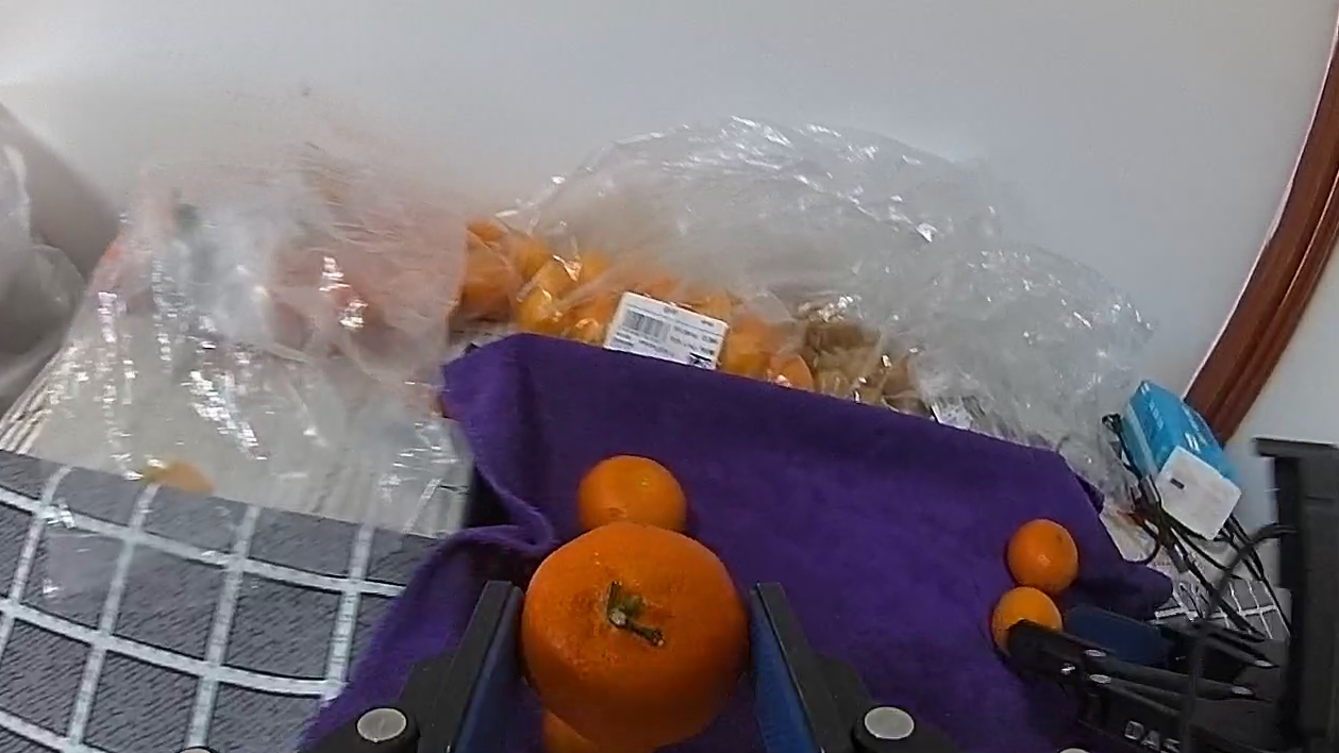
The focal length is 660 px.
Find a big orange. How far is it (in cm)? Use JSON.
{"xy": [634, 633], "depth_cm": 10.1}
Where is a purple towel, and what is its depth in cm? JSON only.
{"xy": [883, 518], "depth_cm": 30.2}
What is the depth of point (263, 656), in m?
0.173
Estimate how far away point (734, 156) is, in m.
0.325
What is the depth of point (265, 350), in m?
0.230
